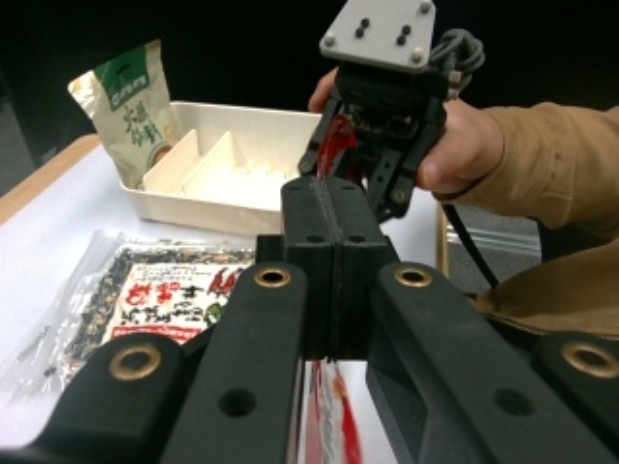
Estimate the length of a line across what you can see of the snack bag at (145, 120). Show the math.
True size ≈ 12.3 cm
Edges: (110, 60), (165, 153)
Apparent size = √((165 − 110)² + (153 − 60)²) = 108 px
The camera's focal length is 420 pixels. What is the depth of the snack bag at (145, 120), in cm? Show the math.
Distance from the camera = focal length × true size ÷ apparent size = 420 × 12.3 ÷ 108 = 47.8 cm
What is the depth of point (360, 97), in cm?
24.6
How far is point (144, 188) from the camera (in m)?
0.474
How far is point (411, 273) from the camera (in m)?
0.080
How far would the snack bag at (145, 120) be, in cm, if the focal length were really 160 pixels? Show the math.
Distance from the camera = focal length × true size ÷ apparent size = 160 × 12.3 ÷ 108 = 18.2 cm
